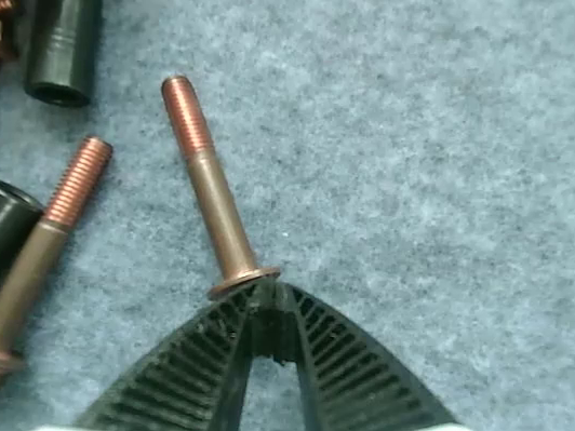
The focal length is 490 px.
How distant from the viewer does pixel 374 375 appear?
9.3 centimetres

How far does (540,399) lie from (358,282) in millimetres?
58

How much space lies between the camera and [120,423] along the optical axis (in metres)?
0.08

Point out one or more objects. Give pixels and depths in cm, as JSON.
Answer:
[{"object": "lone bolt", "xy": [208, 178], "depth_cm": 14.1}]

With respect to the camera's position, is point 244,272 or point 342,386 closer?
point 342,386

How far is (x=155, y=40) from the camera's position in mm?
156

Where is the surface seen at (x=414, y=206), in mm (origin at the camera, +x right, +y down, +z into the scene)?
(37, -3, 141)

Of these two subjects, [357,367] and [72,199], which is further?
[72,199]

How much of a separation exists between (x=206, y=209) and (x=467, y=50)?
0.09 metres

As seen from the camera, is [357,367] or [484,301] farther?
[484,301]

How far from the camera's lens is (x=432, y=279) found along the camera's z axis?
13.8 cm

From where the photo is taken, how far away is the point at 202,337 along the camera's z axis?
101 mm

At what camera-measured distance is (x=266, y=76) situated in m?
0.15

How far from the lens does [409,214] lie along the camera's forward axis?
5.54 inches

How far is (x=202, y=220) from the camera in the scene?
0.15 metres

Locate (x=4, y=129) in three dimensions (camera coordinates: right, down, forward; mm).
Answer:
(-88, -27, 157)

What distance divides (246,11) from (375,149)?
0.200 ft

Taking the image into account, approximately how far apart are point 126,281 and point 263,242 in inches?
1.63
